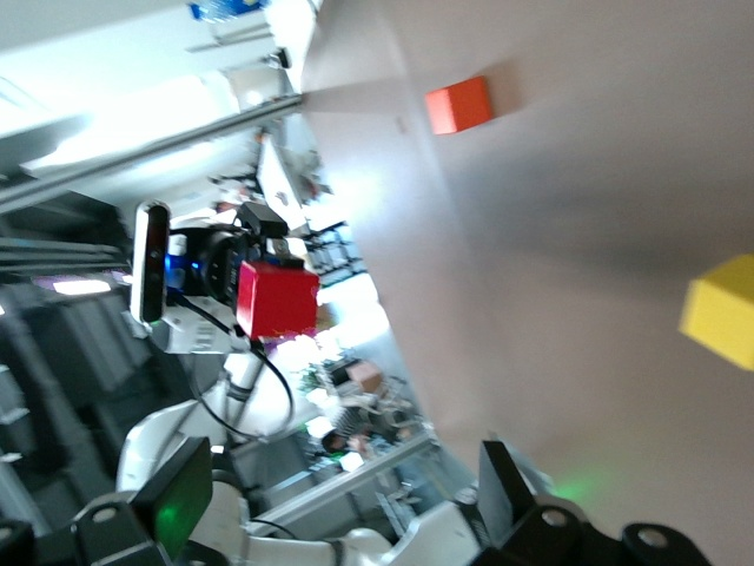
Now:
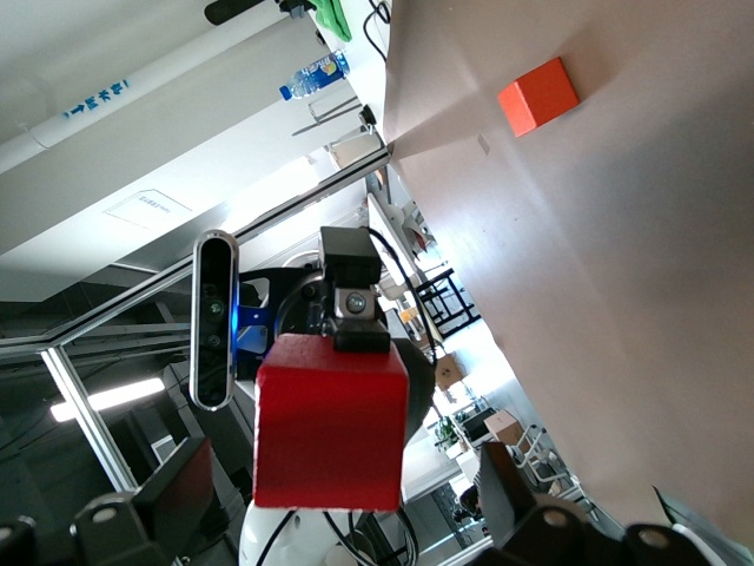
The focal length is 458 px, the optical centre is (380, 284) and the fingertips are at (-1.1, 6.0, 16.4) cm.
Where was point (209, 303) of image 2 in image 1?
[150, 251]
